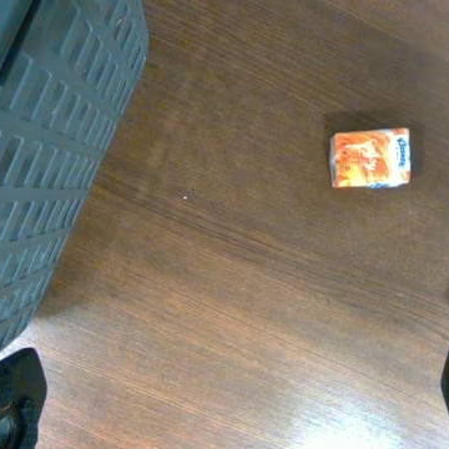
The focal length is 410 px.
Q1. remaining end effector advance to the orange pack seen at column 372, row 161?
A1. Estimated 31.3 cm.

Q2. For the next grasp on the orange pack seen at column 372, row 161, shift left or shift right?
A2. Right, as far as I can tell.

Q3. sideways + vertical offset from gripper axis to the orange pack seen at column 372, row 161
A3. Go 12.2 cm right and 4.6 cm down.

